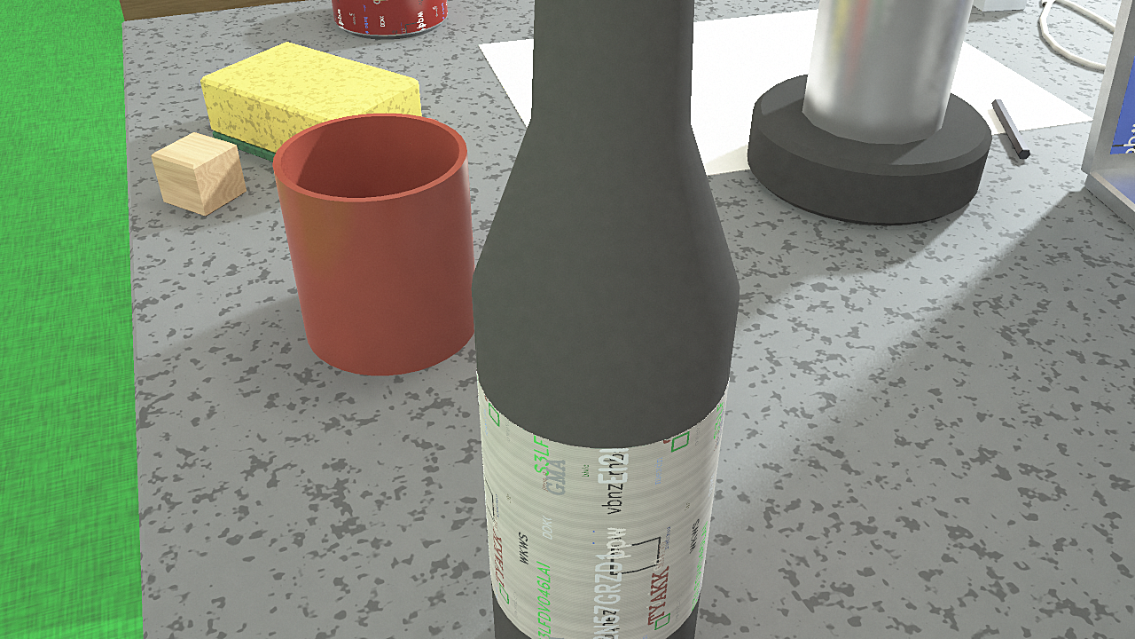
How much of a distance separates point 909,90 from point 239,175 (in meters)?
0.348

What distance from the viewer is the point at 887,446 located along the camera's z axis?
0.374m

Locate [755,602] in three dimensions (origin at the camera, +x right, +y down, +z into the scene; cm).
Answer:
(6.1, 9.1, 31.6)

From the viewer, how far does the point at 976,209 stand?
518mm

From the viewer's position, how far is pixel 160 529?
34.0cm

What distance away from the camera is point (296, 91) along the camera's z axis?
1.774 feet

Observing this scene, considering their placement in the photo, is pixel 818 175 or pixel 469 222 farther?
pixel 818 175

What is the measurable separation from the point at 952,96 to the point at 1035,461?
0.844 feet

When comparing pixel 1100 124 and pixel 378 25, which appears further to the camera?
pixel 378 25

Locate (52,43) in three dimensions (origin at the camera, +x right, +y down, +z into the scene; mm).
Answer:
(-1653, -887, 3136)

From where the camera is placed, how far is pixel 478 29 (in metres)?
0.728

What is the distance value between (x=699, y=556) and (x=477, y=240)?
272 millimetres

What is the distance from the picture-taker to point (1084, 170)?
1.751ft

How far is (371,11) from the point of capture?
69.5 cm

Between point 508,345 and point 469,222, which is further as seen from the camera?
point 469,222

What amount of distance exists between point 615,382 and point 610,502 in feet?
0.116

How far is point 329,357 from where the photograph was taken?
40.9cm
